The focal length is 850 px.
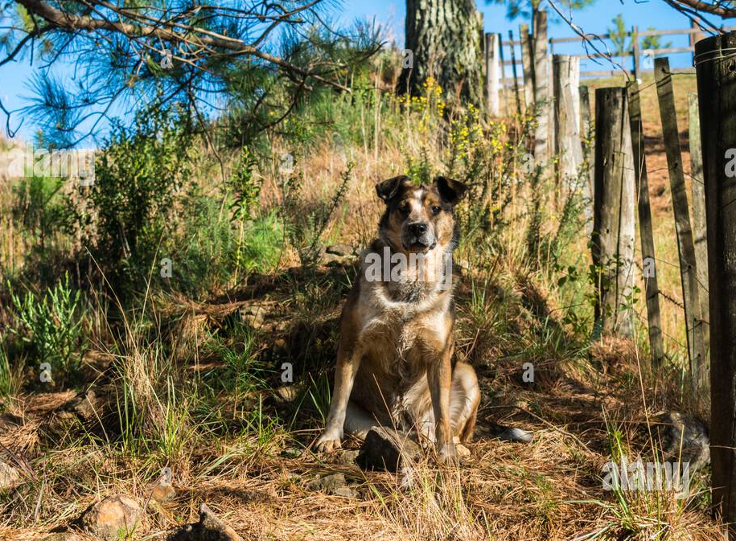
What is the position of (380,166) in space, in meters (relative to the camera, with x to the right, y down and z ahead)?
(0.14, -1.07, 8.81)

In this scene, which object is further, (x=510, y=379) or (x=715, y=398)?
(x=510, y=379)

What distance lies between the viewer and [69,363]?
256 inches

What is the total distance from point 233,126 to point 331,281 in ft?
4.77

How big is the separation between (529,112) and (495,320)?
3638mm

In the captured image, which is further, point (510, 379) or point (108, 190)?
point (108, 190)

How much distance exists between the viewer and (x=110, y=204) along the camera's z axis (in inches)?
290

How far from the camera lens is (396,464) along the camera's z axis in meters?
4.80

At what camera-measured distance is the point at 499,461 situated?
16.3 feet

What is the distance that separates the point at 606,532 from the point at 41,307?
4406 millimetres

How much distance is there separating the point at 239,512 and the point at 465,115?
6.11m

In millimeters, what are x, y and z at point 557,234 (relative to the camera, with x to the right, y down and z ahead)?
(1719, -329, 7650)

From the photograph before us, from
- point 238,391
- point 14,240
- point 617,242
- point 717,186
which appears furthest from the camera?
point 14,240

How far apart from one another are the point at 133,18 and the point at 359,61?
149 centimetres

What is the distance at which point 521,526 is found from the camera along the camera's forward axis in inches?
166

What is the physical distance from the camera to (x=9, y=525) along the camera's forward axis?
179 inches

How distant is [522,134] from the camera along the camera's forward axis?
9321mm

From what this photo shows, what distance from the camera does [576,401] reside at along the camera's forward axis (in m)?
5.72

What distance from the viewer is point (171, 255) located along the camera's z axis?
7284 mm

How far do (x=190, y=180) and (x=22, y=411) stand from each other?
341 centimetres

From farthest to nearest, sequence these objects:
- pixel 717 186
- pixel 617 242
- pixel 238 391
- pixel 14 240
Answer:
pixel 14 240 → pixel 617 242 → pixel 238 391 → pixel 717 186

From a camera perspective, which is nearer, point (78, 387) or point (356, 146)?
point (78, 387)

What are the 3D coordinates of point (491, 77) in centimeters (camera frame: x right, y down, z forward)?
(179, -280, 1238)
